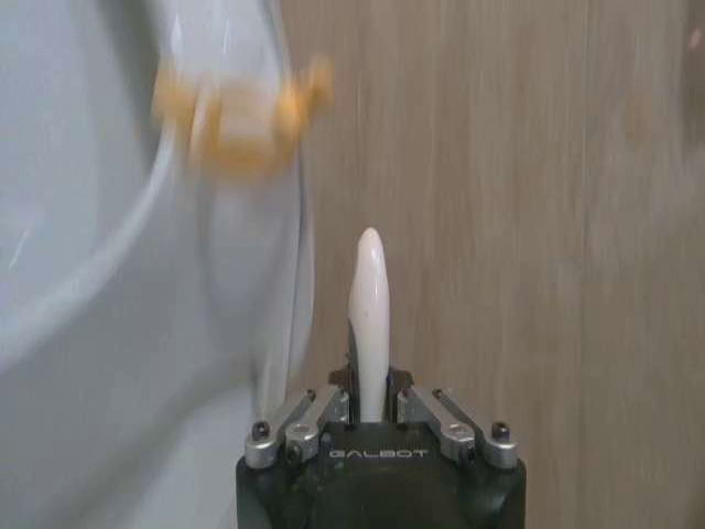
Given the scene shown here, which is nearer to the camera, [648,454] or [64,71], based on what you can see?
[64,71]

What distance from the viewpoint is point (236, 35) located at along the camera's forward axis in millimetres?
221

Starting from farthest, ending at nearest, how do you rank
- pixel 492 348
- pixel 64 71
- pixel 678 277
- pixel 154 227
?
1. pixel 492 348
2. pixel 678 277
3. pixel 64 71
4. pixel 154 227

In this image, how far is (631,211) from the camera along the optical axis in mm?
355

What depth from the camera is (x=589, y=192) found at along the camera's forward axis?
0.37 meters

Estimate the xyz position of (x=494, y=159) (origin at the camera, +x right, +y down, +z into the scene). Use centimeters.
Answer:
(16.8, -10.0, 42.2)

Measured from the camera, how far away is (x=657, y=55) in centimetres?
33.7

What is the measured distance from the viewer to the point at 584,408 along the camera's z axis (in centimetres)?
38.7

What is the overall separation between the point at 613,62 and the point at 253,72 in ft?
1.17

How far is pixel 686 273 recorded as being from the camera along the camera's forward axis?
13.21 inches

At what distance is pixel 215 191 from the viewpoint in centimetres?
19.3

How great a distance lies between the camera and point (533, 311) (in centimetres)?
40.9

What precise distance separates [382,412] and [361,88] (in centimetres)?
41.7

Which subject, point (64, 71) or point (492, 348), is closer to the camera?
point (64, 71)

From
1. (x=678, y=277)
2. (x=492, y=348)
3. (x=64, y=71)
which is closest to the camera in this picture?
(x=64, y=71)

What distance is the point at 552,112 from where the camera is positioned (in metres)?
0.39

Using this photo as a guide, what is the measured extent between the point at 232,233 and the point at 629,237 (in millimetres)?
380

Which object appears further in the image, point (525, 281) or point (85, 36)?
point (525, 281)

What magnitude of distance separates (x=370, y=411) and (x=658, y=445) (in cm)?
35.5

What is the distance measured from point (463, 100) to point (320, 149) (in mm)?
224

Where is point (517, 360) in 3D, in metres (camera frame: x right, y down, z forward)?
(0.195, 0.079, 0.422)

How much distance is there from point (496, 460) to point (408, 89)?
1.386ft

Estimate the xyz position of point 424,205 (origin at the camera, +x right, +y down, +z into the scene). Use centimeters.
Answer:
(9.6, -6.6, 47.3)
